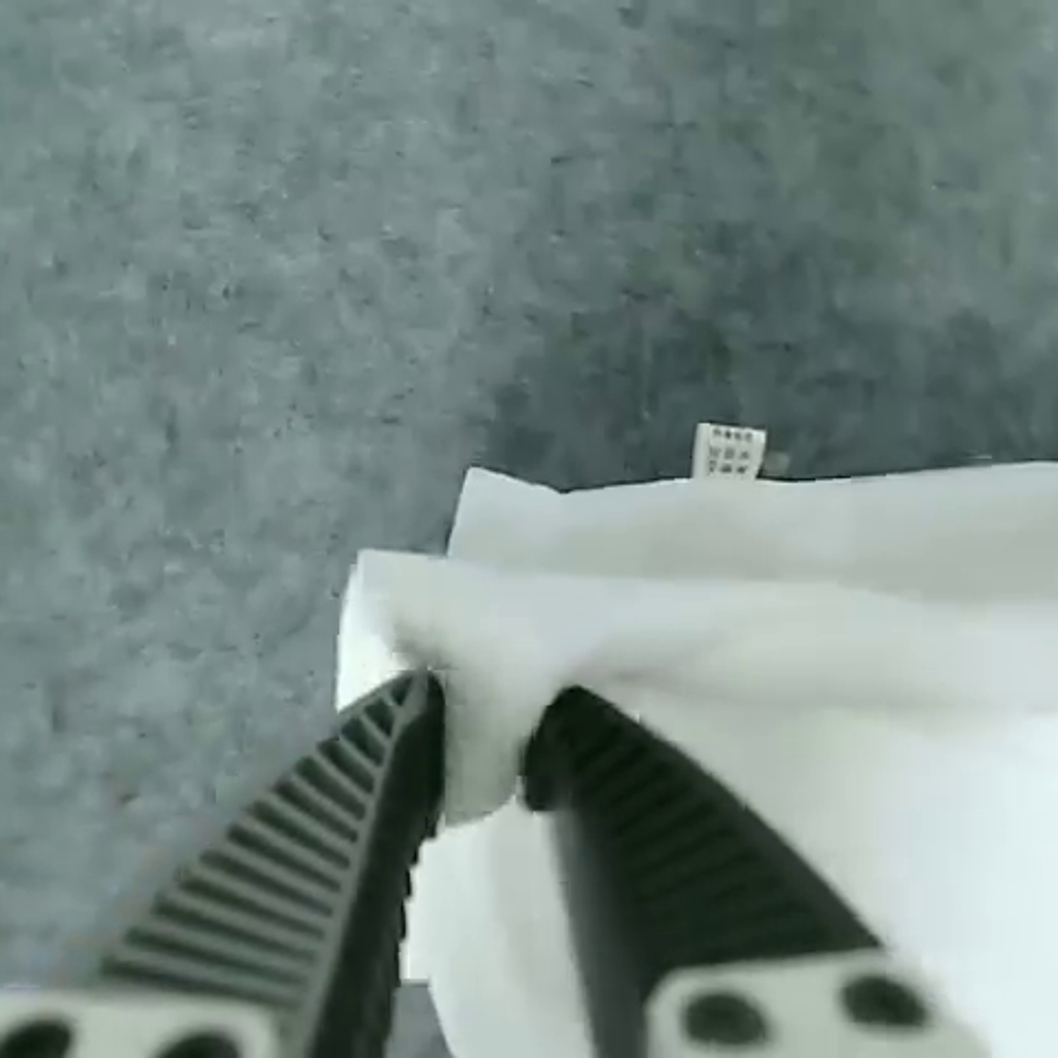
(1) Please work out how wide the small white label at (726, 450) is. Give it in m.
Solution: 0.011 meters.
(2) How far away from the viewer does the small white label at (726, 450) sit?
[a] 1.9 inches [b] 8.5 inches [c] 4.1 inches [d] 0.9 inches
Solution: b
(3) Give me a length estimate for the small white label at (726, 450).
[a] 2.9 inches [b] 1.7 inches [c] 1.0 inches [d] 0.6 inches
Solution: d
